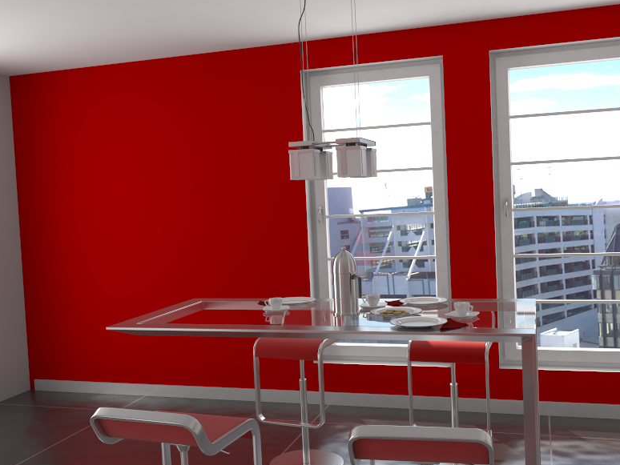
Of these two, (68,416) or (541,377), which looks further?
(68,416)

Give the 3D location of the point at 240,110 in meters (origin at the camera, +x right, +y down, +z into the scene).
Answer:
(-0.51, -0.90, 5.20)

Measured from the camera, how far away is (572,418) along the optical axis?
15.0 ft

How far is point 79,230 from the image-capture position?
223 inches

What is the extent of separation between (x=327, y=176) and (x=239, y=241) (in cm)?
228

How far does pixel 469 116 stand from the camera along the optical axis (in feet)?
15.4

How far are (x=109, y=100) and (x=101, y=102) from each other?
0.07 m

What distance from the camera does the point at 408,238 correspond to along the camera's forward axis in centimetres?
501

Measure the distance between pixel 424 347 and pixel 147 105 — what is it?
119 inches

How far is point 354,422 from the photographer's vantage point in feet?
15.4

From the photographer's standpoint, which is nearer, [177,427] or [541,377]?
[177,427]

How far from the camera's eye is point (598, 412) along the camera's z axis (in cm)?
456

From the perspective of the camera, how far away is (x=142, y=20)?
167 inches

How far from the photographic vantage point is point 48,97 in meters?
5.69

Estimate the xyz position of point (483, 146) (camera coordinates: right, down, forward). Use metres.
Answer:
(1.14, -0.57, 4.69)

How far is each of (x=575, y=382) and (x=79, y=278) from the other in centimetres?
379

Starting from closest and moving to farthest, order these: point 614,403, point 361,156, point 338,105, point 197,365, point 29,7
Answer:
point 361,156, point 29,7, point 614,403, point 338,105, point 197,365

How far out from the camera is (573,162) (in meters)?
4.64

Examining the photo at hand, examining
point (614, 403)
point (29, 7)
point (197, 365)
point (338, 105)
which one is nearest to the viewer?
point (29, 7)

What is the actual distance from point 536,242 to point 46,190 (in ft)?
12.5

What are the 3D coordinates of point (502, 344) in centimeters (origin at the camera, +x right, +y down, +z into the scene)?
(132, 77, 486)

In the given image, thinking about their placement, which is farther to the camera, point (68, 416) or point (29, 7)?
point (68, 416)

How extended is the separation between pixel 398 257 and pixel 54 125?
2.95 metres
